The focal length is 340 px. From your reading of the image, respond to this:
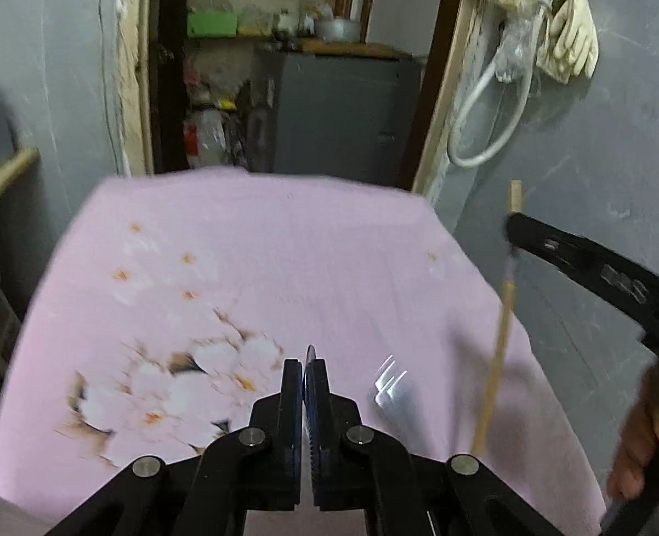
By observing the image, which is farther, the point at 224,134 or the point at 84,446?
the point at 224,134

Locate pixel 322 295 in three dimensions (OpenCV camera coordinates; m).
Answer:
(-0.006, 0.025, 0.301)

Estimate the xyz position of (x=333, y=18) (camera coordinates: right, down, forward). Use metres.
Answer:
(0.035, -0.950, 1.029)

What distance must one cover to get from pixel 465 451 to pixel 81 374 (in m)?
0.292

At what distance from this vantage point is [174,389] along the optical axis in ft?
0.679

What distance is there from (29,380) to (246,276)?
215 millimetres

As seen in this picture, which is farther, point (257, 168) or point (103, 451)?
point (257, 168)

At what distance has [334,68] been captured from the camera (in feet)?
2.956

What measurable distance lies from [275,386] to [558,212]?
658 mm

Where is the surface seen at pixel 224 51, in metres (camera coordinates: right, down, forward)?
(-0.543, -1.194, 1.505)

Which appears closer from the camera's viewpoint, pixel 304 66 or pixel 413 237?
pixel 413 237

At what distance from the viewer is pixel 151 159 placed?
0.645m

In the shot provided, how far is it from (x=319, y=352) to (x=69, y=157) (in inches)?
25.97

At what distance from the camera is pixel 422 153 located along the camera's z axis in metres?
0.818

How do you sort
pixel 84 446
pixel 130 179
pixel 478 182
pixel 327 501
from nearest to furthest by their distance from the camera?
pixel 327 501 → pixel 84 446 → pixel 130 179 → pixel 478 182

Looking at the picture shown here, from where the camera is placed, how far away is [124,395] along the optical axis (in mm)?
193

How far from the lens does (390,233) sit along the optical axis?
399 mm

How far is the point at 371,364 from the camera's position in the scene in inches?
10.12

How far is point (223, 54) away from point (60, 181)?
1.383 metres

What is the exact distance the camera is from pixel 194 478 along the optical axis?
0.059m

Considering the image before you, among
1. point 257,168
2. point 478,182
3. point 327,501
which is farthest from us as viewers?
point 257,168

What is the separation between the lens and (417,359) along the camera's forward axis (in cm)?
26.8

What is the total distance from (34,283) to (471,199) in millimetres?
1213
